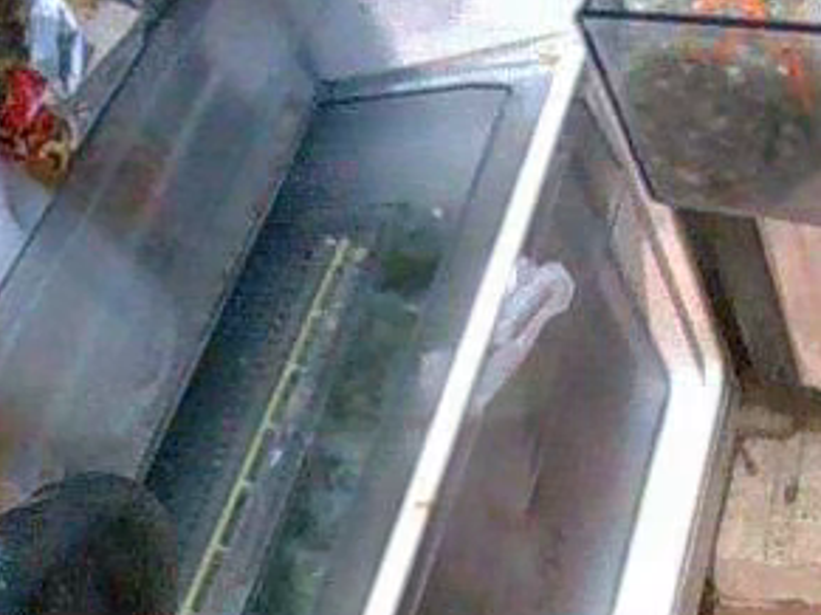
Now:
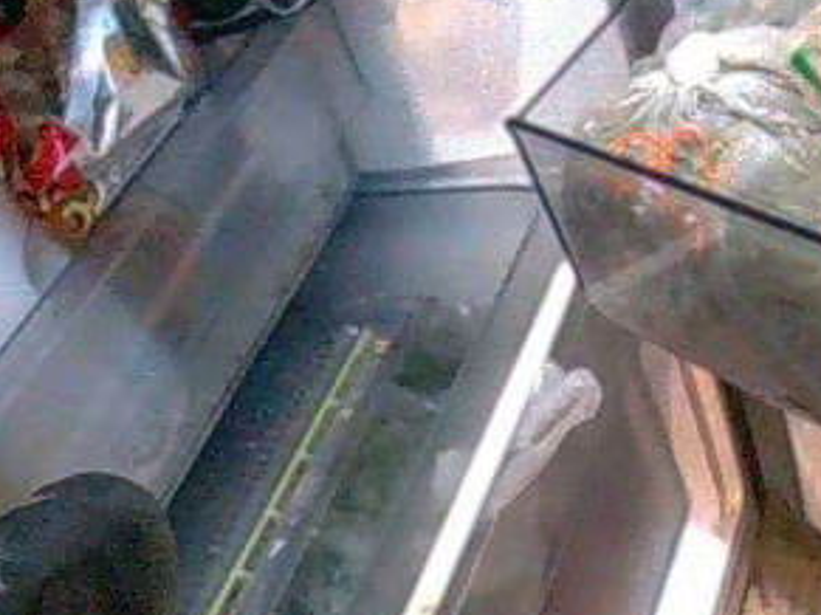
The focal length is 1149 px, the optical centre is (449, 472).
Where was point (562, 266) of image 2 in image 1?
[531, 160]
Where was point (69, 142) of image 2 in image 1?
[38, 83]
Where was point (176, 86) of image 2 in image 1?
[134, 14]
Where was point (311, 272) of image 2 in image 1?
[285, 186]
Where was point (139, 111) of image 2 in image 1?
[102, 44]
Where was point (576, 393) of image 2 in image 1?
[550, 286]
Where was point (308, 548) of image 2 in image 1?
[306, 455]
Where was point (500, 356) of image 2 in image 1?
[475, 256]
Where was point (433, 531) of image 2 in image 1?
[423, 430]
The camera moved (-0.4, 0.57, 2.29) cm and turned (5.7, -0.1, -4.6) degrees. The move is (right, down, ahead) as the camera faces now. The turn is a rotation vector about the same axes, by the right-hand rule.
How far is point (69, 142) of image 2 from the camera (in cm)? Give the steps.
Same point in image 1: (38, 83)
Lens distortion: small
With the camera's turn undone = (38, 83) rotated by (-5.7, 0.1, 4.6) degrees = (79, 176)
Disparity in y = 176 - 142 = 34 px
Pixels from centre = 176 - 472 = -296 px
Depth = (focal length × move down - pixels from centre × move ahead) / disparity = (1149 × 0.57 - (-296) × 2.29) / 34 = (654.93 - (-677.84)) / 34 = 1332.77 / 34 = 39.2 cm
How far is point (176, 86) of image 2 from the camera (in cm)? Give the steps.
Same point in image 1: (134, 14)
Lens distortion: small
With the camera's turn undone = (134, 14) rotated by (-5.7, 0.1, 4.6) degrees = (179, 119)
Disparity in y = 119 - 86 = 33 px
Pixels from centre = 119 - 472 = -353 px
Depth = (focal length × move down - pixels from centre × move ahead) / disparity = (1149 × 0.57 - (-353) × 2.29) / 33 = (654.93 - (-808.37)) / 33 = 1463.3 / 33 = 44.3 cm
